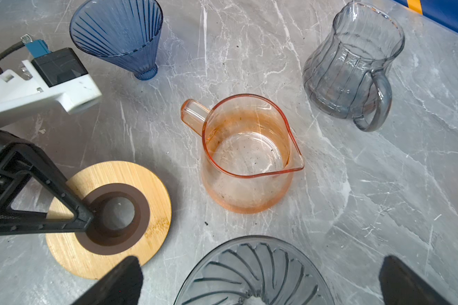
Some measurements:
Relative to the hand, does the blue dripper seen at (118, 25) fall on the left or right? That's left.
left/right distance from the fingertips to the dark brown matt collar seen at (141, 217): 11.7 centimetres to the left, approximately.
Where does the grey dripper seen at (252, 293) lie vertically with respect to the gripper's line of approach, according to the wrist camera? Roughly 13.0 centimetres down.
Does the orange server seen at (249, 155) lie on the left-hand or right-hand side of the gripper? Should be left.
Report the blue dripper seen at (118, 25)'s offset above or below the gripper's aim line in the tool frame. The up/down offset of the blue dripper seen at (118, 25) from the tool axis, in the end effector's frame, is 6.8 centimetres up.
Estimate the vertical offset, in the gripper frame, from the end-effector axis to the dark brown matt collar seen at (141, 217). The gripper should go 8.4 centimetres down.
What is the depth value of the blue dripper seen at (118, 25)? Approximately 28.1 centimetres.
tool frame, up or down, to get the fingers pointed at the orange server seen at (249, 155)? Move down.
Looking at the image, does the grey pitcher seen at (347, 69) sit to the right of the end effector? yes
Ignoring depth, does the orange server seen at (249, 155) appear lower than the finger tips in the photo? No.
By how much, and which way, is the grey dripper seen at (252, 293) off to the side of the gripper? 0.8 centimetres to the left, approximately.
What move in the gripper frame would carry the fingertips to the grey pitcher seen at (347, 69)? The gripper should go 9.2 centimetres to the right, 3.1 centimetres up and 19.3 centimetres forward.
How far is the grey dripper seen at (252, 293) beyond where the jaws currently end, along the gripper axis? 6.8 centimetres forward.
